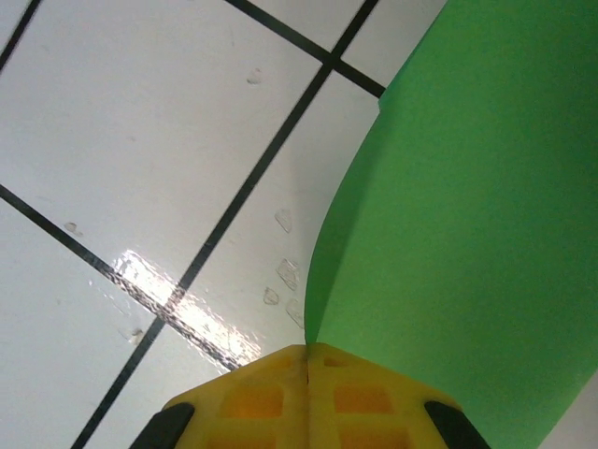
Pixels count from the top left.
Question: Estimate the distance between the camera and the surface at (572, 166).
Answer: about 10.6 cm

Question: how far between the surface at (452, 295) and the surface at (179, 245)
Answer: about 8.9 cm

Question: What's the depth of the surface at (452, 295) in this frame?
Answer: about 11.1 cm

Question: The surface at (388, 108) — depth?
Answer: about 11.3 cm

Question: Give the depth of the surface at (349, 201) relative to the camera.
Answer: about 11.6 cm

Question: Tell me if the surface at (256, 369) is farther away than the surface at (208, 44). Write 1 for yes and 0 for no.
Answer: 0

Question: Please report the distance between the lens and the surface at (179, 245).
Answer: about 12.5 cm

